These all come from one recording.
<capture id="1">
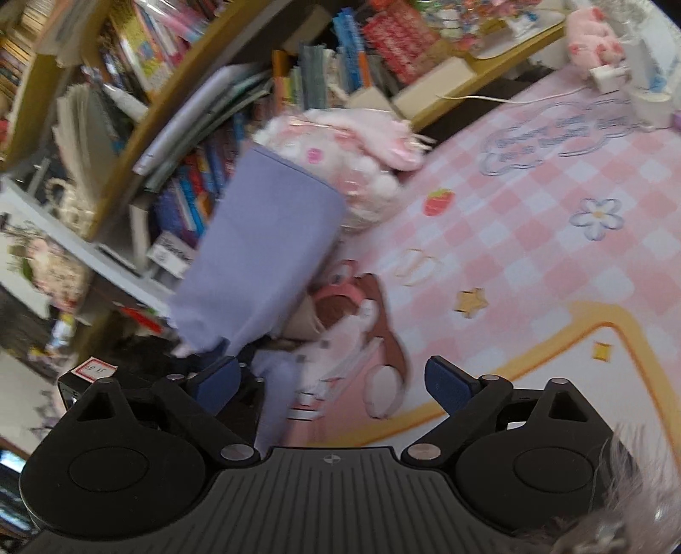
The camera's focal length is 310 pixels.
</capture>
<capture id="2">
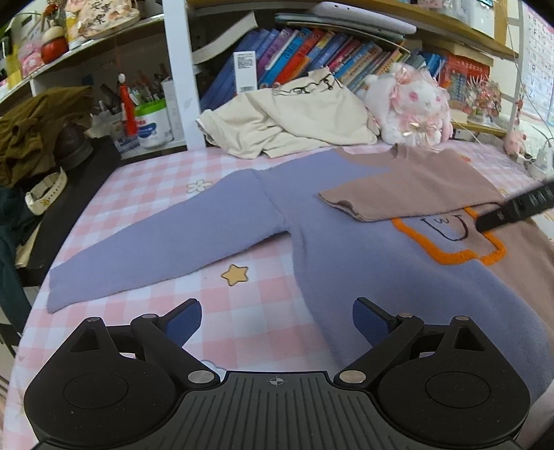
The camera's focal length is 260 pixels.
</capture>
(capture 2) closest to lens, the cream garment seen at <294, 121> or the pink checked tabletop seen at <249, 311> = The pink checked tabletop.
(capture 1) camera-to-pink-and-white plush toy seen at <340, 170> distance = 34.7 cm.
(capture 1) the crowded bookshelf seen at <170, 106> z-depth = 37.7 cm.
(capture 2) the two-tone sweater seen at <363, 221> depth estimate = 27.0 cm.
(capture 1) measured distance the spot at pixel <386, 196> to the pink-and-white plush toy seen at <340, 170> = 6.7 cm.
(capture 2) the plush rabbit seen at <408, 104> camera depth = 40.4 cm.
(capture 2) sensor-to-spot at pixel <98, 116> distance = 52.2 cm.
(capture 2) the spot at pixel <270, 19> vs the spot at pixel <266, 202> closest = The spot at pixel <266, 202>.
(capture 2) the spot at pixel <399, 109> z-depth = 41.6 cm.
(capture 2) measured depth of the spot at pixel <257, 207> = 29.2 cm.
